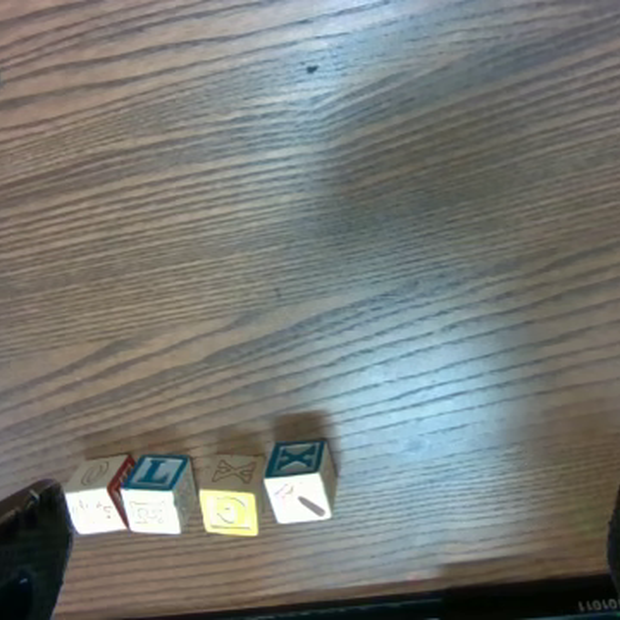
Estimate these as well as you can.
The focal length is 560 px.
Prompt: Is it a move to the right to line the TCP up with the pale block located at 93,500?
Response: nope

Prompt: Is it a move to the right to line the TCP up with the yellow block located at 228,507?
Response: nope

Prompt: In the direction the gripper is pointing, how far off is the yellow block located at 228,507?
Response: approximately 15 cm

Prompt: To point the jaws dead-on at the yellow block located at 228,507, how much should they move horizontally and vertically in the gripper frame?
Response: left by 6 cm, then down by 15 cm

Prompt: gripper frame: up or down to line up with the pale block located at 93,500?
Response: down

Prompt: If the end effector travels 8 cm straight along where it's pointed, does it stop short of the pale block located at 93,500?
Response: yep

